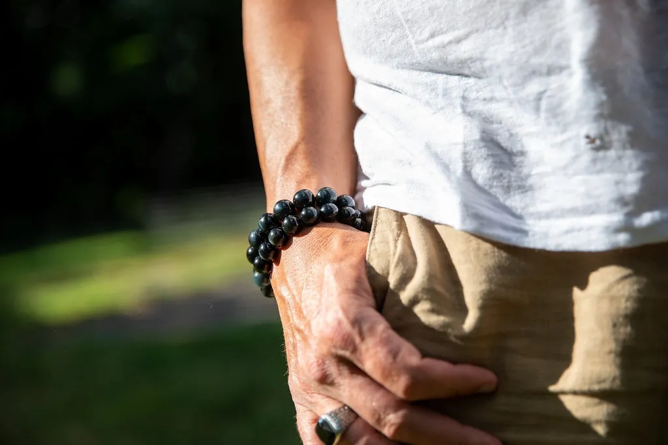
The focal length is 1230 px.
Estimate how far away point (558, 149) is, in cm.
61.5
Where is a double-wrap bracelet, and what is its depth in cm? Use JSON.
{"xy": [293, 224], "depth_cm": 72.3}
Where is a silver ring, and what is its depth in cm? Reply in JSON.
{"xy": [334, 424], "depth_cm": 65.1}
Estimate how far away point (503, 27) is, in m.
0.62
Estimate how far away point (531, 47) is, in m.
0.62
